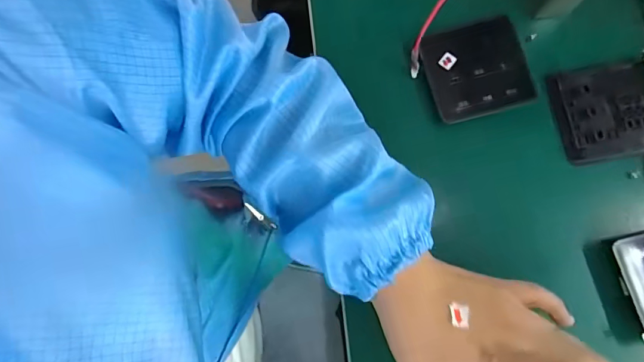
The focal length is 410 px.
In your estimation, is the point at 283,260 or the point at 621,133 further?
the point at 283,260

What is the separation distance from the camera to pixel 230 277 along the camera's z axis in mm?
403

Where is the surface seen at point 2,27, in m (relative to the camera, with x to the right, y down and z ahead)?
(-0.134, -0.064, 0.170)

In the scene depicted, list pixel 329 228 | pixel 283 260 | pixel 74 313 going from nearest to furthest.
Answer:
pixel 74 313
pixel 329 228
pixel 283 260

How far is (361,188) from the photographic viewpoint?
25.1 centimetres

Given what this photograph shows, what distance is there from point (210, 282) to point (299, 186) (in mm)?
163

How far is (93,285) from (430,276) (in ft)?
0.66

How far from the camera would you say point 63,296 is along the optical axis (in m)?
0.19

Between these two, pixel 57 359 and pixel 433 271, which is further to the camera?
pixel 433 271

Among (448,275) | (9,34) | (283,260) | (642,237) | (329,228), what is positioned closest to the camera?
(9,34)

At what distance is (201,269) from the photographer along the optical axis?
14.86 inches

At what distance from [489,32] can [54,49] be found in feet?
1.04

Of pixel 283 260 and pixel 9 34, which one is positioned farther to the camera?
pixel 283 260

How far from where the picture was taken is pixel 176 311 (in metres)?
0.24

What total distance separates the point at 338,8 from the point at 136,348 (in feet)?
1.14

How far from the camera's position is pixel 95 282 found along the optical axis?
206 mm

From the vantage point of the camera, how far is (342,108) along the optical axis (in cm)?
29.6

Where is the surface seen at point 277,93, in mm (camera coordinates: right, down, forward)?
(-29, -57, 267)

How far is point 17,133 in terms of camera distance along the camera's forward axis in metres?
0.17

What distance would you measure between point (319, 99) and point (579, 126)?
22.6 centimetres

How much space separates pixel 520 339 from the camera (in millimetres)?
243

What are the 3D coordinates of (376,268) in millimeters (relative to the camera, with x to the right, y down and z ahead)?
(35, 55, 258)

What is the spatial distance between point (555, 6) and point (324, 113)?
23.3 centimetres
